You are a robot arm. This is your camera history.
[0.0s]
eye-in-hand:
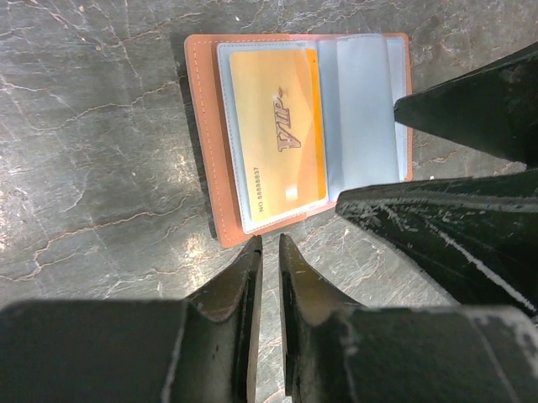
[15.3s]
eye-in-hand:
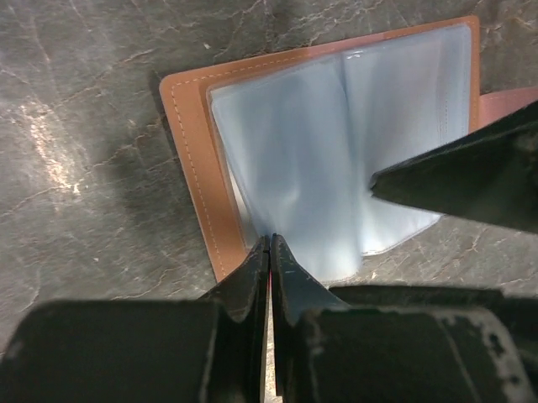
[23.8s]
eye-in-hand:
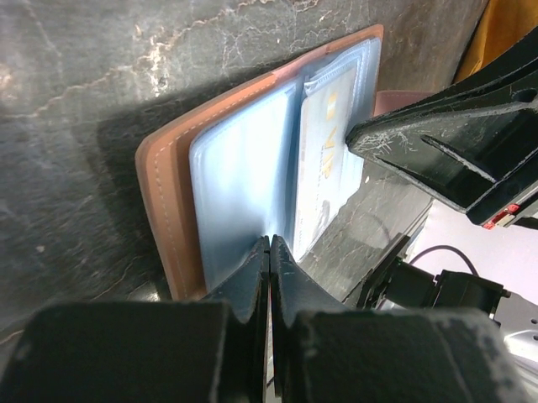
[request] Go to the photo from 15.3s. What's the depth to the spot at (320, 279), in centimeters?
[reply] 17
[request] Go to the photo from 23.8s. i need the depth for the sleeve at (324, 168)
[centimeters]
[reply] 16
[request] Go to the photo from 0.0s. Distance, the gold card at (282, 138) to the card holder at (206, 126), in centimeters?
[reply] 4
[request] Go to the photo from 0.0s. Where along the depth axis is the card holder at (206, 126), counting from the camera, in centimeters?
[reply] 16
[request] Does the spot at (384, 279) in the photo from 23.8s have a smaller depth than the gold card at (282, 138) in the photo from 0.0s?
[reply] nope
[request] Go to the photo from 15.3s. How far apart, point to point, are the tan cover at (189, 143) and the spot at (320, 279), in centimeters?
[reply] 9
